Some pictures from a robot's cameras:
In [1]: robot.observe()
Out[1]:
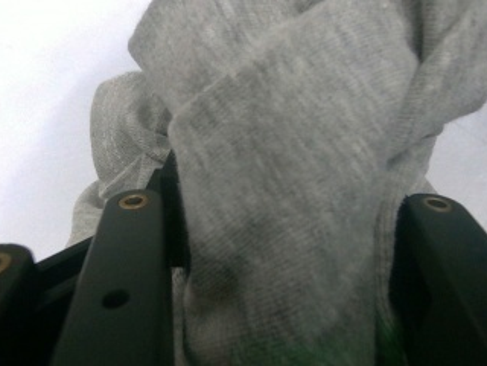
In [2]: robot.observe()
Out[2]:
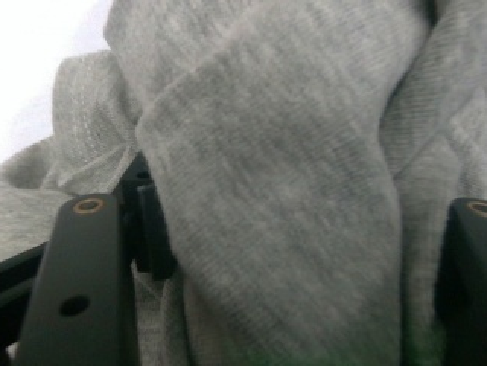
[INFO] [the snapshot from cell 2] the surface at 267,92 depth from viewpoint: 2 inches.
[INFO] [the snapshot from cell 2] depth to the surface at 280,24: 2 inches.
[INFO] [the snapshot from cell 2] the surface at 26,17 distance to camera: 6 inches.
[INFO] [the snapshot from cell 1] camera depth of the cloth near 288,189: 3 inches.
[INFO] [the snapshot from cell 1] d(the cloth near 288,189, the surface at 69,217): 7 inches.
